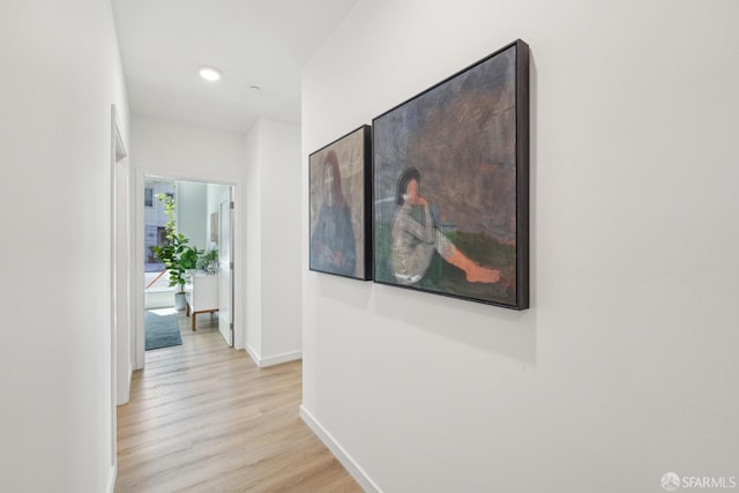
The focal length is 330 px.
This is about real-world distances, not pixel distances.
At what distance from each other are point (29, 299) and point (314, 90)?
199cm

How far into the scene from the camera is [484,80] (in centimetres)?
103

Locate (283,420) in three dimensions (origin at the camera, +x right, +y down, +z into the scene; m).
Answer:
(-0.63, 1.28, 2.41)

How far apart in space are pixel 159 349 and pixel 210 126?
267cm

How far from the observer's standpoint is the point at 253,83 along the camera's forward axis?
269 cm

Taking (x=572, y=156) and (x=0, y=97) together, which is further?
(x=572, y=156)

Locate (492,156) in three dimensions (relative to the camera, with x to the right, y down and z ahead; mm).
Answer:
(380, -278, 1013)

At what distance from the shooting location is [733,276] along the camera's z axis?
2.09ft

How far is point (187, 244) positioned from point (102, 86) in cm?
566

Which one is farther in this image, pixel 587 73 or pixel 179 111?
pixel 179 111

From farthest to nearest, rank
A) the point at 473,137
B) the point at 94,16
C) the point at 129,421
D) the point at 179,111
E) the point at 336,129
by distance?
1. the point at 179,111
2. the point at 129,421
3. the point at 336,129
4. the point at 94,16
5. the point at 473,137

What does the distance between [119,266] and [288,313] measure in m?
1.58

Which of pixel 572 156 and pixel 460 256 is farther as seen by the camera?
pixel 460 256

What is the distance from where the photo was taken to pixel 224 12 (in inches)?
73.0

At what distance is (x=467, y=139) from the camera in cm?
109

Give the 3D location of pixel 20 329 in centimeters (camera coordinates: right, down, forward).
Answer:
(-70, 17, 66)

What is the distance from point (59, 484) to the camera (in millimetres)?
863

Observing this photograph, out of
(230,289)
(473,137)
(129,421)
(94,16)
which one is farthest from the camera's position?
(230,289)

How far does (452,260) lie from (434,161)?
1.23ft

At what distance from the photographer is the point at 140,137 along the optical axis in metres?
3.33

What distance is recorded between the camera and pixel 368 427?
67.4 inches

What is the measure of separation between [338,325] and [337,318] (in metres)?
0.04

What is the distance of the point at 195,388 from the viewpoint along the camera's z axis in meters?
2.91
